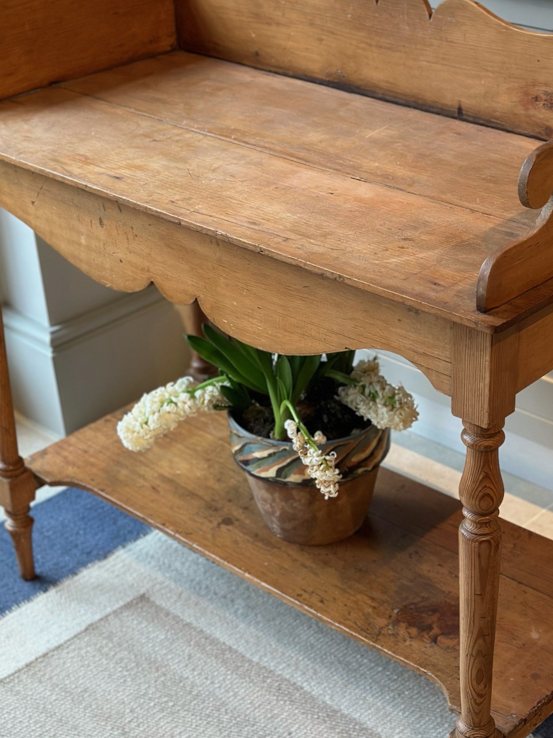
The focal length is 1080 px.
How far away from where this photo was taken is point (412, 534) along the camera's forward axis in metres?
1.84

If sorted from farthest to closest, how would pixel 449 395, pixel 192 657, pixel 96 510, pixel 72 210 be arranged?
pixel 96 510, pixel 192 657, pixel 72 210, pixel 449 395

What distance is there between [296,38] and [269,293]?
64 cm

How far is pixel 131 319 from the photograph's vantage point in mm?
2556

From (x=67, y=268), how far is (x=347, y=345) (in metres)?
1.25

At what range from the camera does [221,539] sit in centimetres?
185

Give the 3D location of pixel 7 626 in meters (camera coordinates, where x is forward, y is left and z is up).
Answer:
(2.03, 0.49, -0.47)

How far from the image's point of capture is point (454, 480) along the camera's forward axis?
7.63 ft

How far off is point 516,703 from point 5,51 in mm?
1274

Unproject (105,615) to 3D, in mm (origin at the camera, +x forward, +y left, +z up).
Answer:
(2039, 316, -456)

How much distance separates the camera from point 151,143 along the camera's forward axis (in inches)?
62.1

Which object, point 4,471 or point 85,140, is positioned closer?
point 85,140

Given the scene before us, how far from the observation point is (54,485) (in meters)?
2.04

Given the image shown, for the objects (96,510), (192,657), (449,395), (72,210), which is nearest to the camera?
(449,395)

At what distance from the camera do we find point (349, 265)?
122cm

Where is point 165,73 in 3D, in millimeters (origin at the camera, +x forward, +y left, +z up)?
(1880, 193, 515)

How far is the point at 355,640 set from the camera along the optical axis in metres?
1.76

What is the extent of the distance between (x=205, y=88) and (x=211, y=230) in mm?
568

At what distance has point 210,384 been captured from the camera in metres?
1.83

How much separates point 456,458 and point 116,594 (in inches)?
31.5

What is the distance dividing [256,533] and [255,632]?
0.23 m

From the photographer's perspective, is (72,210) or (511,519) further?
(511,519)
